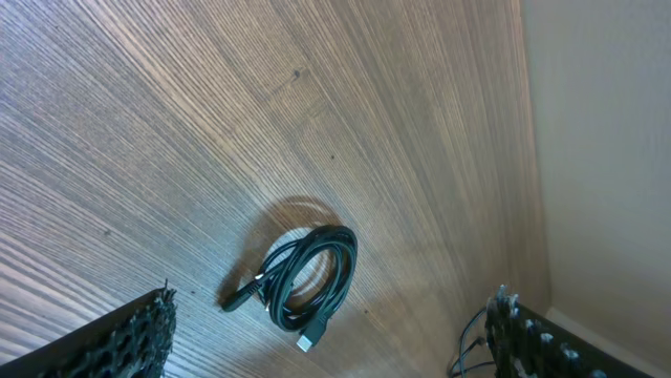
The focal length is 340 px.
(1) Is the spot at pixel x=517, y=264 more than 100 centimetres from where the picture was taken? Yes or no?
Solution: no
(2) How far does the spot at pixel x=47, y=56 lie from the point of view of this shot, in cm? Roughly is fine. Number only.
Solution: 18
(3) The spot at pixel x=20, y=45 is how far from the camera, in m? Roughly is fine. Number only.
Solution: 0.18
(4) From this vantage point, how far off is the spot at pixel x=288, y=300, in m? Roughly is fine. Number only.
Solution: 0.35
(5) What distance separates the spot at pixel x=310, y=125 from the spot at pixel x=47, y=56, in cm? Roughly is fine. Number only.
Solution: 18
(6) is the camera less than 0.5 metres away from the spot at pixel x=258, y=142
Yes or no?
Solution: yes
